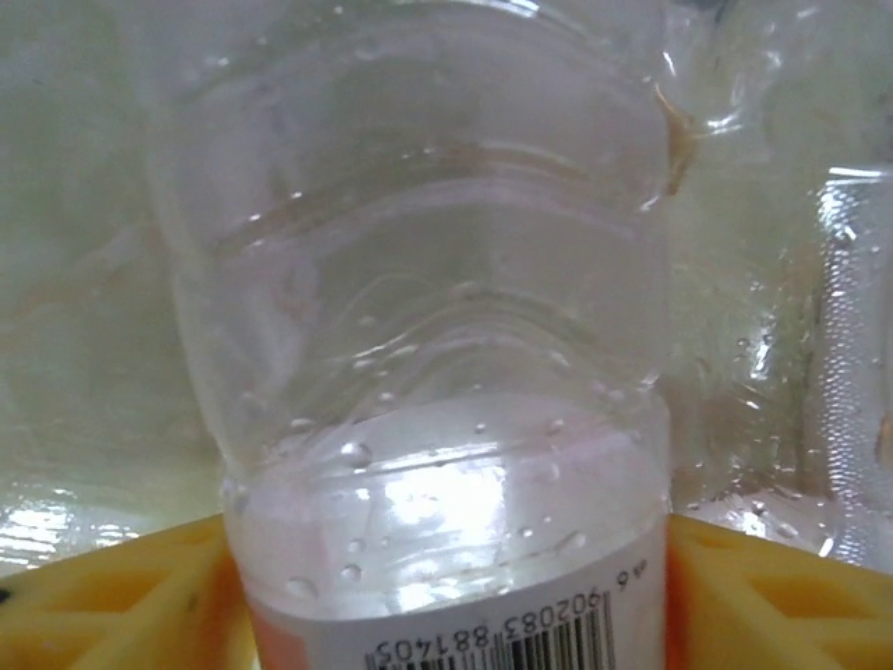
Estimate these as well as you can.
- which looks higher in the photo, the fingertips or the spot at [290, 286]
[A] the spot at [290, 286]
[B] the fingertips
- [A] the spot at [290, 286]
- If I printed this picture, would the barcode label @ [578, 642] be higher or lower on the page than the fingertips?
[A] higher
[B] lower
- [B] lower
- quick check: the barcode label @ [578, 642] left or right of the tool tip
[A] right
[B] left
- [A] right
